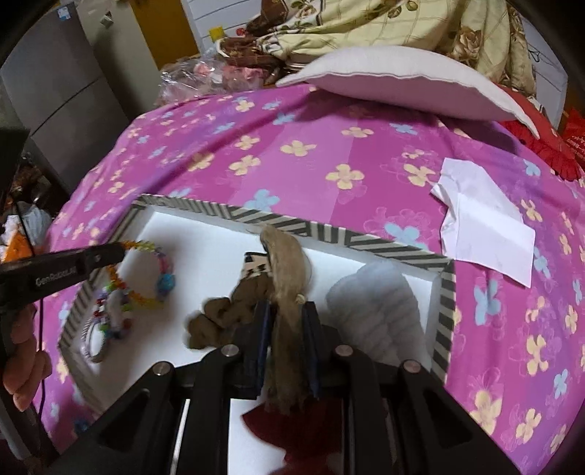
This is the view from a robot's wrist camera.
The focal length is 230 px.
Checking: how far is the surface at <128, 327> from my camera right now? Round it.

approximately 7 inches

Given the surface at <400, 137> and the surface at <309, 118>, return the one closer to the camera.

the surface at <400, 137>

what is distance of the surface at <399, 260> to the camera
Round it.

approximately 6 inches

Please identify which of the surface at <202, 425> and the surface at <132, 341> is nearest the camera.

the surface at <202, 425>

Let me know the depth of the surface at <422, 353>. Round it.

approximately 4 inches

